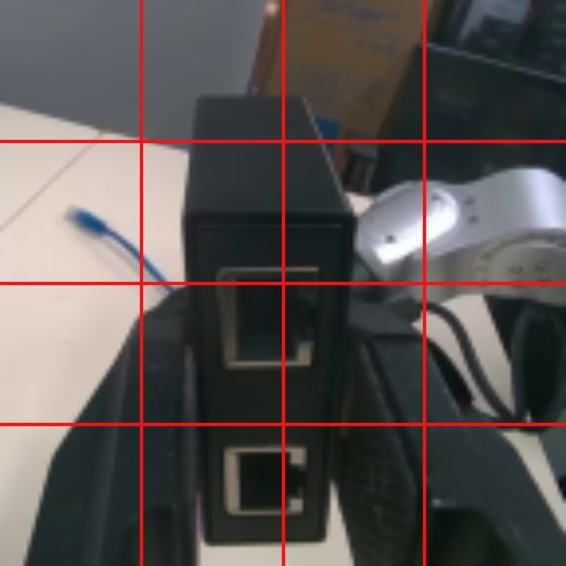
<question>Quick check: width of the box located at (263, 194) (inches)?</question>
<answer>About 0.8 inches.</answer>
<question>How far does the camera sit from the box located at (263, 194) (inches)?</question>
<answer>About 3.1 inches.</answer>
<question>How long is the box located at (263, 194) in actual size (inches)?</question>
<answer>About 2.9 inches.</answer>
